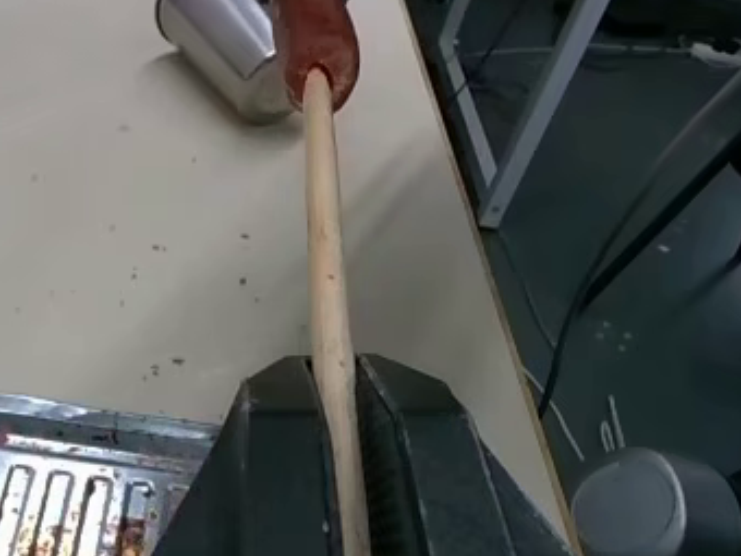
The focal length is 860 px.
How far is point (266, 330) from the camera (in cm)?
32.0
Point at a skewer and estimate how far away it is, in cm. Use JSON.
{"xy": [321, 238], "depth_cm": 10.9}
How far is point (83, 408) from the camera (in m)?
0.27
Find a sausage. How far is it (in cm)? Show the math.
Position in the image: (314, 9)
Endpoints: (273, 21), (345, 3)
Span in the image = sqrt((345 - 273)**2 + (21 - 3)**2) = 74 px
Physical span ~ 1.4 cm
Depth = focal length * physical span / span in the image = 860 * 1.4 / 74 = 16.3 cm
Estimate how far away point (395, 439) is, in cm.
7.5
